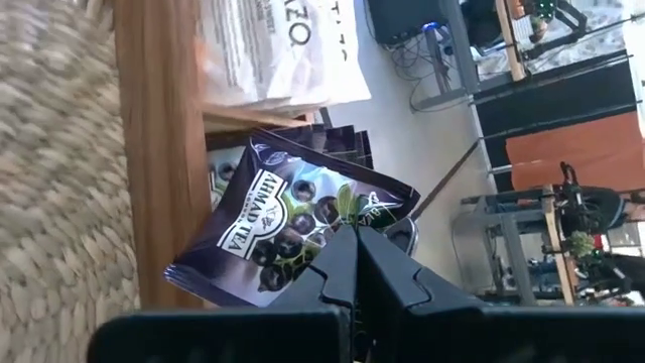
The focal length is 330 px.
| straight-line distance the surface at column 338, row 145 to the surface at column 519, row 258 | 344 centimeters |
| the surface at column 237, row 35 depth | 15 centimeters |
| the surface at column 445, row 190 minus the surface at column 338, row 145 depth | 300 centimeters |
| proximity winner the surface at column 139, row 268 vs the surface at column 321, row 292 | The surface at column 321, row 292 |
